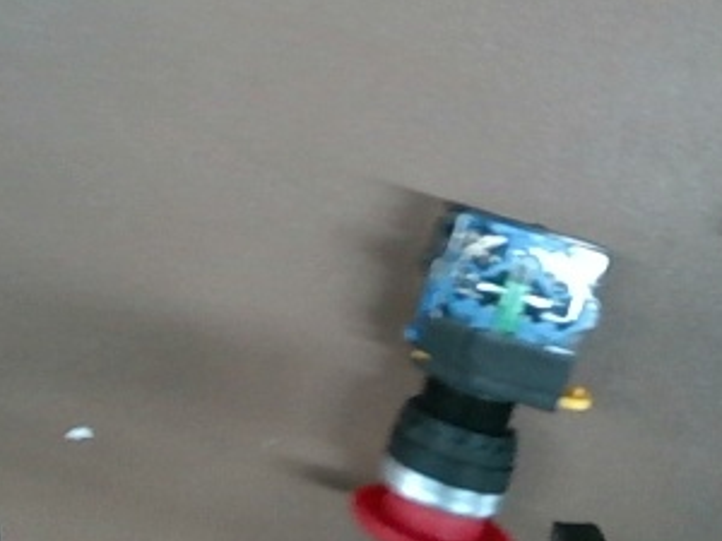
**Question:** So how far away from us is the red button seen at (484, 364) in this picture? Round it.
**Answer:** ~0.20 metres

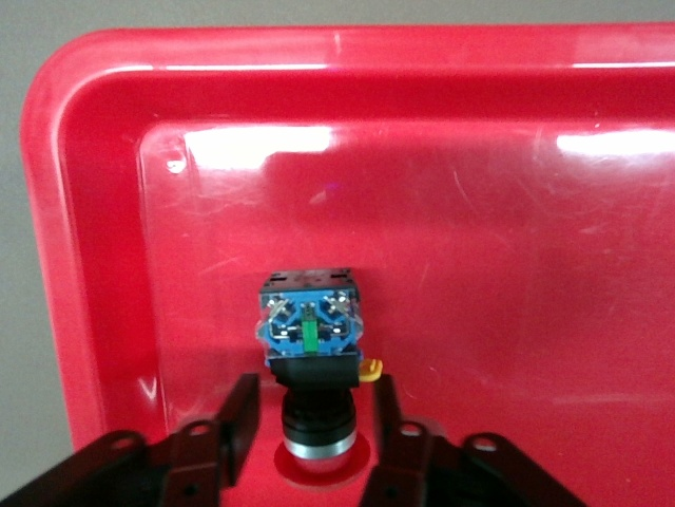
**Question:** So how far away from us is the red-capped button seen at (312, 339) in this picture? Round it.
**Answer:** ~0.14 metres

